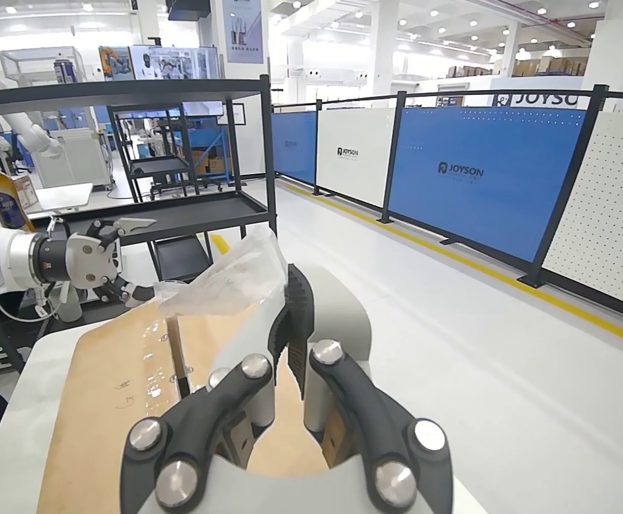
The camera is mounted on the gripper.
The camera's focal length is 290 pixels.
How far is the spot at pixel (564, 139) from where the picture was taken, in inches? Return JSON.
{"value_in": 67}
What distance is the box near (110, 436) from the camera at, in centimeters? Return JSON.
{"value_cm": 23}
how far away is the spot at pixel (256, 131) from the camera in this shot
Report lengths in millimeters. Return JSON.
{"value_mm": 4035}
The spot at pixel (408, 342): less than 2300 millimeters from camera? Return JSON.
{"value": true}
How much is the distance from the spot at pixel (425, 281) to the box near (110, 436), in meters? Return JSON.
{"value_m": 1.97}
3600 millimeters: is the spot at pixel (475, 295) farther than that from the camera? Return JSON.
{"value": false}
